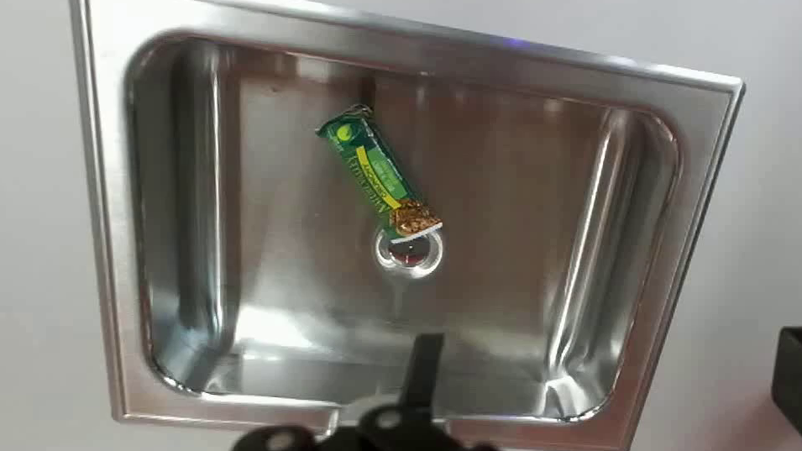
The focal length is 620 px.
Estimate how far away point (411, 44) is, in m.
0.43
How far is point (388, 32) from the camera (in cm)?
42.8
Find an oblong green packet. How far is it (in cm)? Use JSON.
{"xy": [349, 131], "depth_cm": 54.4}
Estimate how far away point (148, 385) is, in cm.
53.6
